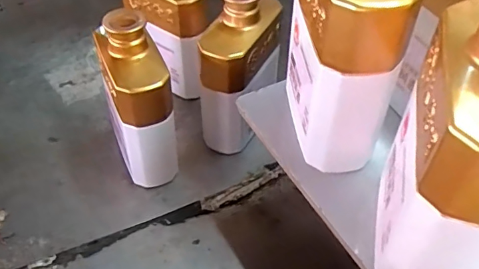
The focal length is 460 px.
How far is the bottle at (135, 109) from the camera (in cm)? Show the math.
Edge pixels: (120, 8), (159, 186)
Physical size: about 18.5 cm
Size in the image = sqrt((159 - 120)^2 + (186 - 8)^2) = 182 px
Distance = focal length * physical size / size in the image = 460 * 18.5 / 182 = 46.8 cm
